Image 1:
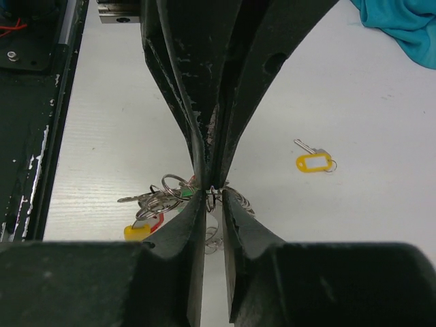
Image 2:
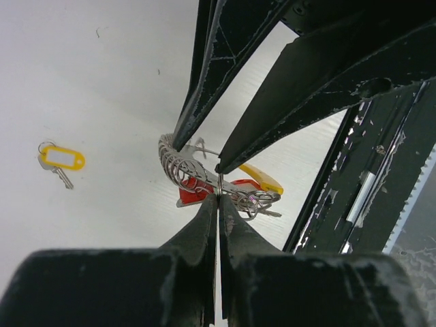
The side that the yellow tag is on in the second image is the left.
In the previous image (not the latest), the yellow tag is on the right.
